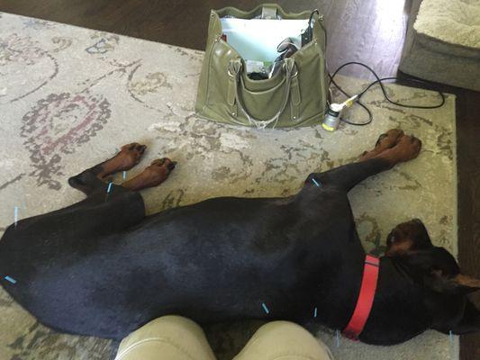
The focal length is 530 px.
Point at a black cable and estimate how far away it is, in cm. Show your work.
Location: (383, 91)
Edges: (329, 84), (443, 103)
Size in pixels = √((443 − 329)² + (103 − 84)²) = 116 px
True size ≈ 35.9 cm
Distance from the camera = focal length × true size / size in pixels = 530 × 35.9 / 116 = 164.0 cm
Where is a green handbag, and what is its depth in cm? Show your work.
Location: (263, 94)
Edges: (200, 76), (327, 82)
Size in pixels = √((327 − 200)² + (82 − 76)²) = 127 px
True size ≈ 34.0 cm
Distance from the camera = focal length × true size / size in pixels = 530 × 34.0 / 127 = 141.9 cm
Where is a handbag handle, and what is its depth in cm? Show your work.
Location: (240, 82)
Edges: (235, 91), (289, 90)
Size in pixels = √((289 − 235)² + (91 − 90)²) = 54 px
True size ≈ 13.9 cm
Distance from the camera = focal length × true size / size in pixels = 530 × 13.9 / 54 = 136.4 cm
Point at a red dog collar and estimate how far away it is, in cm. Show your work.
Location: (364, 298)
Edges: (353, 339), (375, 257)
Size in pixels = √((375 − 353)² + (339 − 257)²) = 85 px
True size ≈ 17.0 cm
Distance from the camera = focal length × true size / size in pixels = 530 × 17.0 / 85 = 106.0 cm
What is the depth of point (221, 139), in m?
1.481
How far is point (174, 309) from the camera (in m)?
1.055
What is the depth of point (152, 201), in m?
1.357
